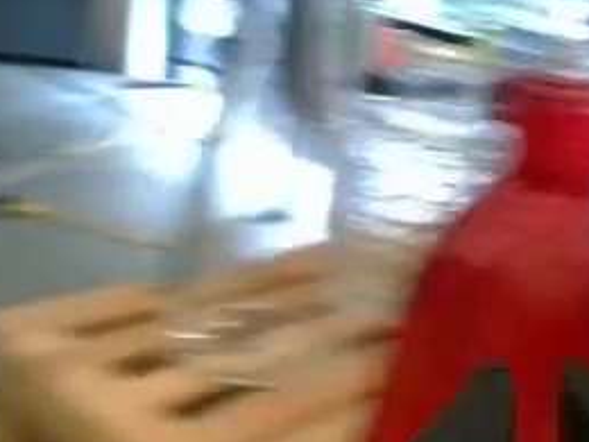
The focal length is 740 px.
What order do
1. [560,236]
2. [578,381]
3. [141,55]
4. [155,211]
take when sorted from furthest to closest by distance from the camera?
[141,55] > [155,211] > [560,236] > [578,381]

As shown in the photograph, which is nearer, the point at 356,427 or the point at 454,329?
the point at 454,329

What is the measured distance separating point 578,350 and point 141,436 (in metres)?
0.12

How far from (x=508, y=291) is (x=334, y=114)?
140 mm

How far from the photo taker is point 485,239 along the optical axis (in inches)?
6.57

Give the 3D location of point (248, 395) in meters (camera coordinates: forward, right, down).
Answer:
(0.232, -0.014, 0.054)

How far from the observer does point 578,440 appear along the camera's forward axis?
0.266 feet

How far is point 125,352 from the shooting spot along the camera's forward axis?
253 millimetres

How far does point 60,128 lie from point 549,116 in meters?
4.12

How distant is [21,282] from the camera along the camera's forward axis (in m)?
2.62

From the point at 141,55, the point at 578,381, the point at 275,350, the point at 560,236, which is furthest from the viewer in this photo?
the point at 141,55

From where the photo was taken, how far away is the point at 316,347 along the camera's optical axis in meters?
0.26

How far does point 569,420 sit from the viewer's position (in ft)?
0.28

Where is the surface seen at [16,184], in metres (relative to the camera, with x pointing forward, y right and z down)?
(3.444, -1.138, -0.145)

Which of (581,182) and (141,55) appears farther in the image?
(141,55)

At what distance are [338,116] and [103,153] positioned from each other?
151.25 inches

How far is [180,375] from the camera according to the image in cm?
24.1

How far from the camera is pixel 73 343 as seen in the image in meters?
0.26

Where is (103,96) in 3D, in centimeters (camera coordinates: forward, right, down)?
(471.2, -108.4, -72.4)

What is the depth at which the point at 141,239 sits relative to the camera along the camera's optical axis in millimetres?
3062

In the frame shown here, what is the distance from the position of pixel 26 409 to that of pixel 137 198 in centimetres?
327.5

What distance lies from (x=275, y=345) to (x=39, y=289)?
8.136 ft
